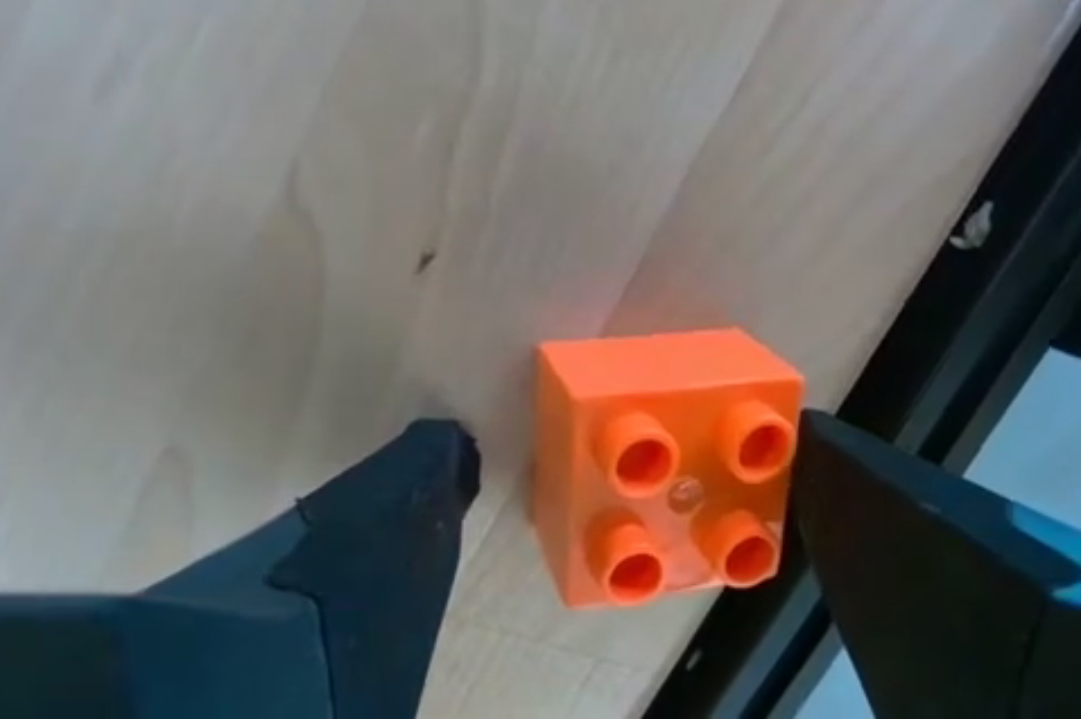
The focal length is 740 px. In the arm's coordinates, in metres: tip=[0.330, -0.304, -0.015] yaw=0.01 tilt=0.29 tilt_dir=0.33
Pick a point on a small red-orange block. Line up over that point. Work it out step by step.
Small red-orange block: at (668, 466)
Spot straight below the gripper: (616, 447)
Offset right in the picture ≈ -0.002 m
Offset up in the picture ≈ 0.008 m, after correcting for the viewing angle (in raw pixels, the point is below the landing spot)
Picture right, in the arm's axes = (cos(yaw), sin(yaw)) = (cos(0.01), sin(0.01)) = (1.000, 0.010)
Picture up, in the arm's axes = (-sin(yaw), cos(yaw)) = (-0.010, 1.000)
Move = offset right * picture right + offset up * picture up = -0.002 * (1.000, 0.010) + 0.008 * (-0.010, 1.000) = (-0.002, 0.008) m
Target = tip + move = (0.330, -0.304) + (-0.002, 0.008) = (0.328, -0.296) m
Length of the move = sqrt((-0.002)^2 + 0.008^2) = 0.008 m
Lined up before moving (within 0.02 m)? 0.008 < 0.02, so yes
